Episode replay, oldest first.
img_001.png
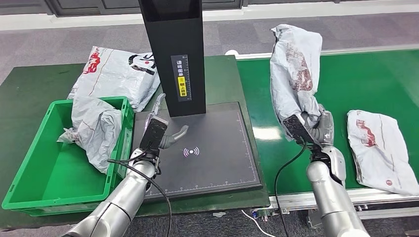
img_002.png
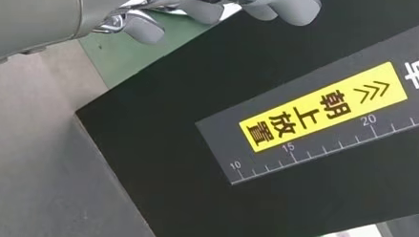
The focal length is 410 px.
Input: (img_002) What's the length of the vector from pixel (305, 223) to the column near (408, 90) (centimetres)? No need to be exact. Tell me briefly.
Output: Close to 9 cm.
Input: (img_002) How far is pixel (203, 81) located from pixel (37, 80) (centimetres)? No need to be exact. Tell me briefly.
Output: Just about 11 cm.
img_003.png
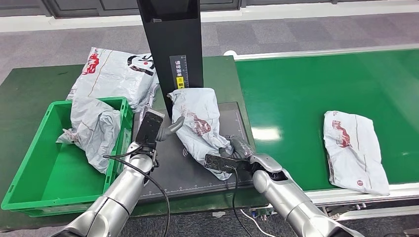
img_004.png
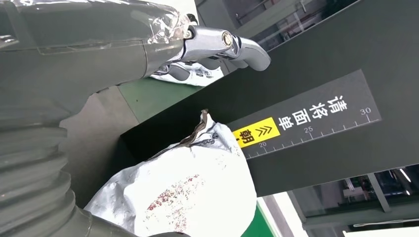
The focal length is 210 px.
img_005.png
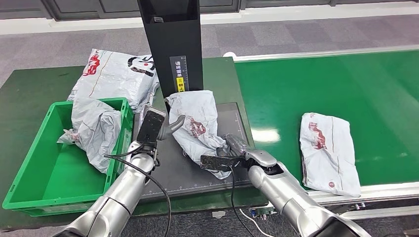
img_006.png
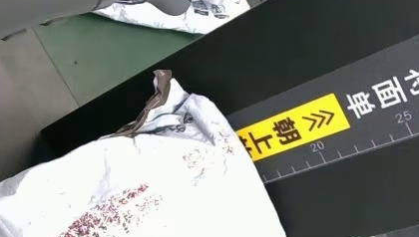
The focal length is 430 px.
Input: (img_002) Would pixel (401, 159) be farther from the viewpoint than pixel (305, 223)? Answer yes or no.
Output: no
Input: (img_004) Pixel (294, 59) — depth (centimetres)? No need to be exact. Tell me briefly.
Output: Depth: 17 cm.
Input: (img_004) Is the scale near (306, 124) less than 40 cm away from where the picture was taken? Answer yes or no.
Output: yes
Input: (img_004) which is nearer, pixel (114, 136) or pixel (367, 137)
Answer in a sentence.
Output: Pixel (367, 137) is the nearer one.
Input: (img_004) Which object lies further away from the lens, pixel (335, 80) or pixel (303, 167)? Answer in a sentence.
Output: It would be pixel (303, 167).
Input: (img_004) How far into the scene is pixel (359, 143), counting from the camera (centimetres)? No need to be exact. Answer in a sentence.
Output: I'd say 17 cm.
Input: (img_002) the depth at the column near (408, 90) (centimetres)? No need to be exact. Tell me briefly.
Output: Roughly 18 cm.
